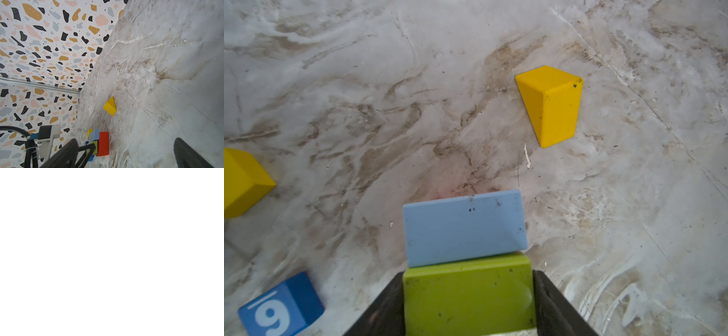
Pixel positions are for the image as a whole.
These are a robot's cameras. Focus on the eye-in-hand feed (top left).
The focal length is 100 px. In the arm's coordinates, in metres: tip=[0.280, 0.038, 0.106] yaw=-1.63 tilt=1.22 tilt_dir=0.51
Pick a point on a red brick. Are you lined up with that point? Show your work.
Red brick: at (104, 150)
Going straight down, the gripper lands at: (179, 141)
Gap right in the image ~ -0.227 m
Gap up in the image ~ -0.025 m
Image right, in the arm's axes = (cos(yaw), sin(yaw)) = (cos(-1.63), sin(-1.63)) = (-0.059, -0.998)
Image up, in the arm's axes = (-sin(yaw), cos(yaw)) = (0.998, -0.059)
Move = gap right * image right + gap up * image up = -0.227 * (-0.059, -0.998) + (-0.025) * (0.998, -0.059) = (-0.012, 0.228) m
Goal = tip + move = (0.280, 0.038) + (-0.012, 0.228) = (0.268, 0.266) m
Distance to move = sqrt((-0.012)**2 + 0.228**2) = 0.228 m
Lined up (within 0.02 m)? 0.228 >= 0.02, so no
